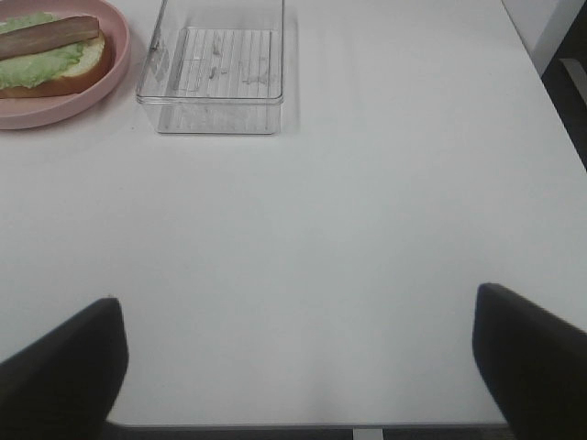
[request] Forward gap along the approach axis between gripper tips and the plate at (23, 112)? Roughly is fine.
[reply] 14 in.
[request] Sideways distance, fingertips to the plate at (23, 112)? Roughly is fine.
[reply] 10 in to the left.
